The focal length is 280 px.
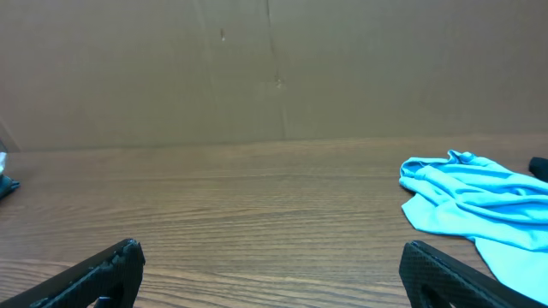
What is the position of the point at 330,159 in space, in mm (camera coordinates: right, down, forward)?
(114, 13, 536)

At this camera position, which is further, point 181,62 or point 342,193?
point 181,62

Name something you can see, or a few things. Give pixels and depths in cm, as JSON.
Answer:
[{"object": "cardboard wall", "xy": [274, 68], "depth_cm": 57.2}]

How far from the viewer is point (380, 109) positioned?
0.572 meters

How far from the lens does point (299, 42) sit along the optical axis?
541 millimetres

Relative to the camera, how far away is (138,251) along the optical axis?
0.305ft

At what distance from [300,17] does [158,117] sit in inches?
15.86

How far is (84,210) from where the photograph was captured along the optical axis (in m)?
0.480

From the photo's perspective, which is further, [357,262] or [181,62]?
[181,62]

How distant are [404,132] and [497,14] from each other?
246 mm

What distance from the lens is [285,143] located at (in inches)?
24.81

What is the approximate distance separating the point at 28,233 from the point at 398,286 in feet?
1.767

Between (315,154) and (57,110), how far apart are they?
0.685 metres

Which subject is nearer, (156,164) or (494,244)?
(494,244)

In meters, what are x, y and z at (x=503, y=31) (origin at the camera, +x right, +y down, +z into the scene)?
(0.398, -0.210, 0.473)

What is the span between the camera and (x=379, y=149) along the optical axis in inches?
21.53

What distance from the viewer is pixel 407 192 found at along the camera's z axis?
41.2cm

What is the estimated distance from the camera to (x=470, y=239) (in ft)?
1.036
